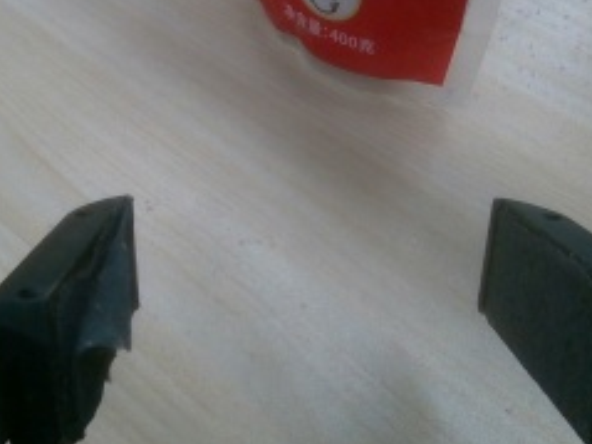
The spot at pixel [68, 35] or the spot at pixel [310, 358]: which one is farther away from the camera? the spot at pixel [68, 35]
Give me the depth of the spot at pixel [144, 122]. 16.7 centimetres
At what distance from the camera does the spot at pixel [60, 393] appear? 6.6 centimetres
how far is it the spot at pixel [68, 35] to the spot at pixel [372, 63] 10.9 centimetres
Checking: how far is the spot at pixel [372, 63] from my camera right now? 16.1 centimetres
Estimate the camera's range to the spot at pixel [407, 326]. 14.0 centimetres
How far back from the lens is the spot at pixel [457, 326]? 14.1 centimetres
